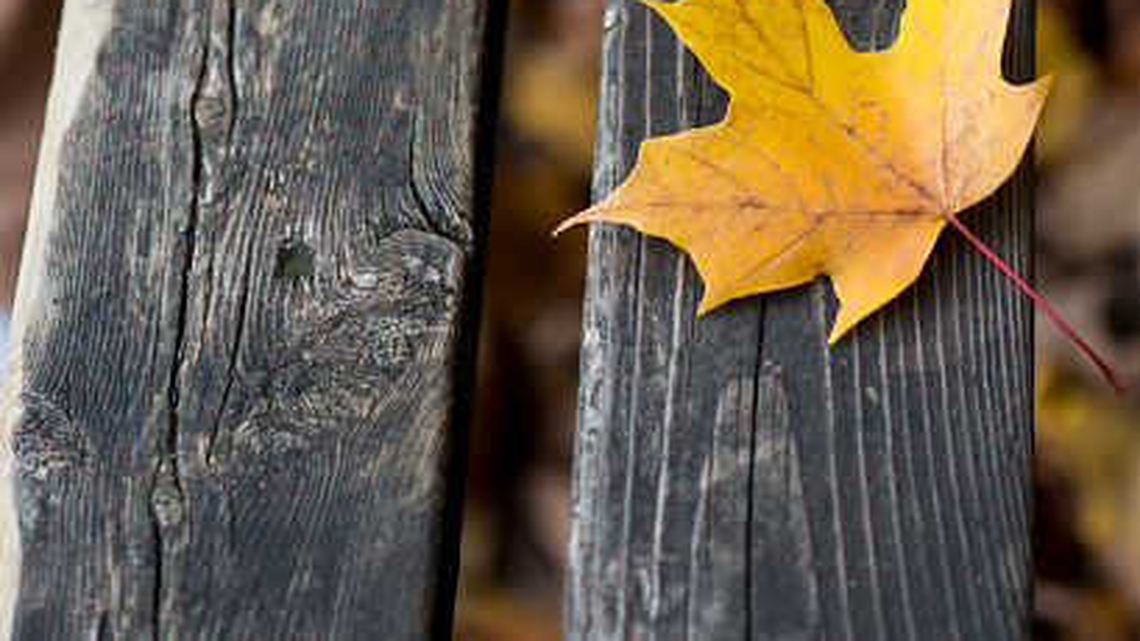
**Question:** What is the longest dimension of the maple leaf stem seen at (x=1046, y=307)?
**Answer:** approx. 49 millimeters

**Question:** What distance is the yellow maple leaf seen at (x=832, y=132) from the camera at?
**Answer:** approx. 340 millimeters

